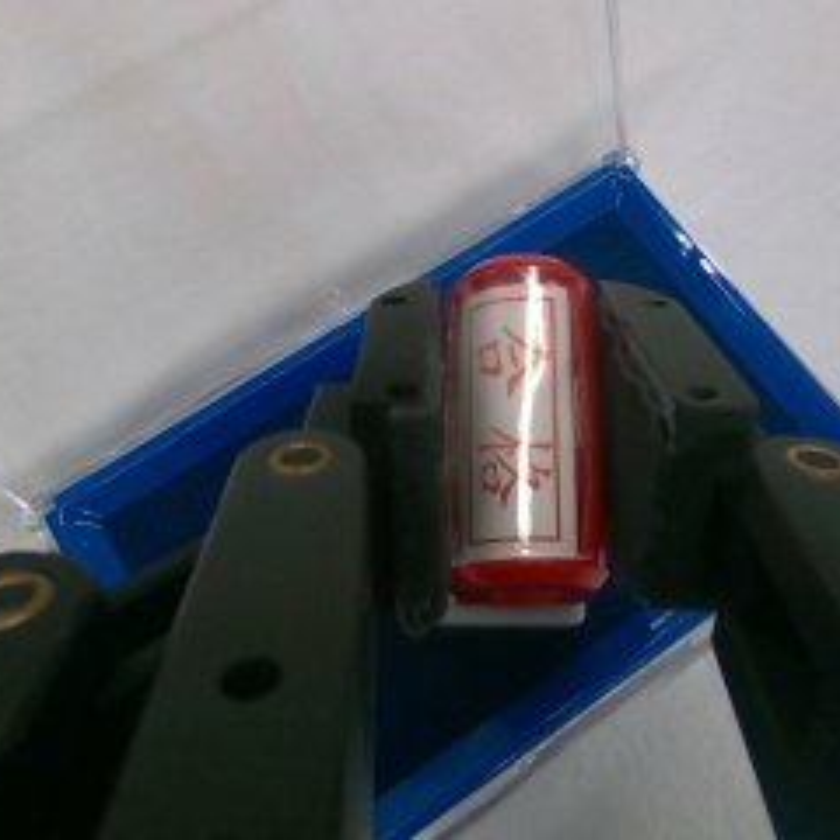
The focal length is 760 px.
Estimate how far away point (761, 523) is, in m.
0.07
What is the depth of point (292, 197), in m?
0.18
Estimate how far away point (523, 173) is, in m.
0.18
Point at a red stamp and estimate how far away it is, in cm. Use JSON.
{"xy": [523, 421], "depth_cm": 10.1}
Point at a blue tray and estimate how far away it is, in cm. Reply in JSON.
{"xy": [705, 295], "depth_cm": 15.0}
